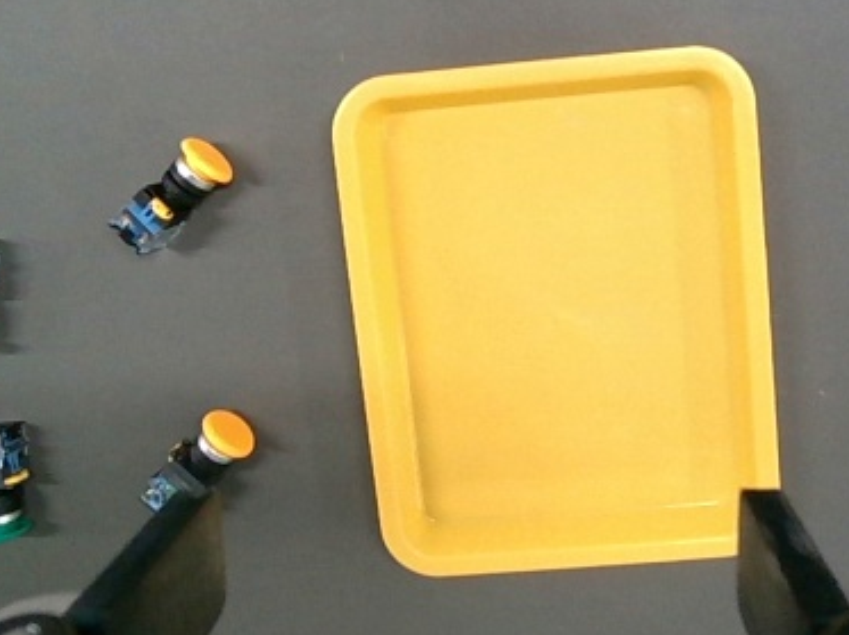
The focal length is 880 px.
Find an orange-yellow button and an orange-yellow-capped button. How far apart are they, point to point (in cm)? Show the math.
Orange-yellow button: at (228, 433), depth ≈ 59.9 cm
Orange-yellow-capped button: at (208, 162), depth ≈ 57.3 cm
Offset across the image ≈ 18.3 cm
Depth offset = 59.9 - 57.3 = 2.6 cm
Distance = √(offset across the image² + depth offset²) = √(18.3² + 2.6²) = 18.5 cm
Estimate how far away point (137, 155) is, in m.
0.599
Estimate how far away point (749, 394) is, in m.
0.578
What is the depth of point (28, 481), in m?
0.631
